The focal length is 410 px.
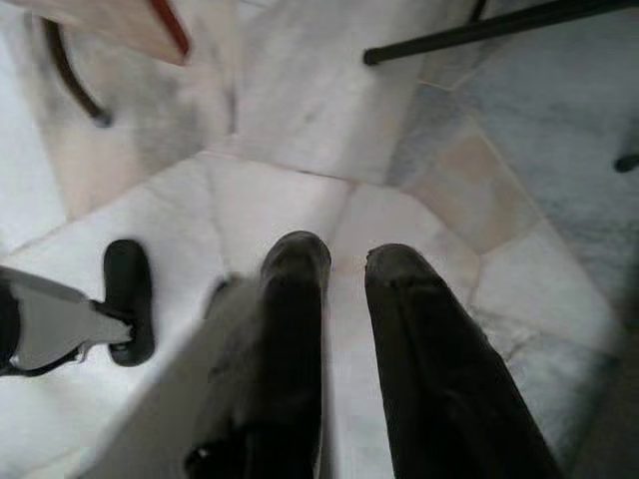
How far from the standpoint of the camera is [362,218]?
0.644m

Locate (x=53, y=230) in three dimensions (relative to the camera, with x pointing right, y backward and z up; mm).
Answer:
(-414, -634, 8)

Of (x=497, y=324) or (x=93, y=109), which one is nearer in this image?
(x=93, y=109)

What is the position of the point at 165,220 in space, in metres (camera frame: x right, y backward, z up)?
(-0.238, -0.636, 0.023)

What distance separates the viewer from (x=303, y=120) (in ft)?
2.079

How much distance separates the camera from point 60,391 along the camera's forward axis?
2.126 ft

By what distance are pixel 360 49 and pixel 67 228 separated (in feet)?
1.776

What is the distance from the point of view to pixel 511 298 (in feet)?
2.161

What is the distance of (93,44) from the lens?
622 mm

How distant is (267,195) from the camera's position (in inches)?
25.11

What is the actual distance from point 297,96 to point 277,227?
208 mm

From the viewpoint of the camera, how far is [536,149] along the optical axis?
646 millimetres

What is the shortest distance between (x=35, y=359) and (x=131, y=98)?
0.406 meters

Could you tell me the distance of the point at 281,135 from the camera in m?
0.634

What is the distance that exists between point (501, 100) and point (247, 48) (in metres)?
0.412

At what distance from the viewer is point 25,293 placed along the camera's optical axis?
0.373 meters

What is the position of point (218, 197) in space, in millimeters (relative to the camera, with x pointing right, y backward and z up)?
(-155, -636, 60)

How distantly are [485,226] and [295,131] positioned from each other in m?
0.343

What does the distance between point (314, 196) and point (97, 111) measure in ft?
1.125
